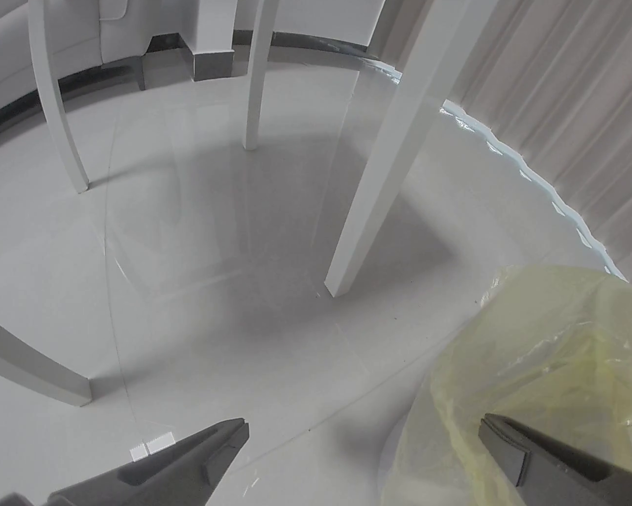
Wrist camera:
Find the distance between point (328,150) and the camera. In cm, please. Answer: 57.8
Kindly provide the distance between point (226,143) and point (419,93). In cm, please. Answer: 47.7
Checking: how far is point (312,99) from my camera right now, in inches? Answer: 31.4
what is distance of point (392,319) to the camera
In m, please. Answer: 0.321
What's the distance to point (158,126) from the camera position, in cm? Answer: 54.7
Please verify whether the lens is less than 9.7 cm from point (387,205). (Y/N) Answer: N
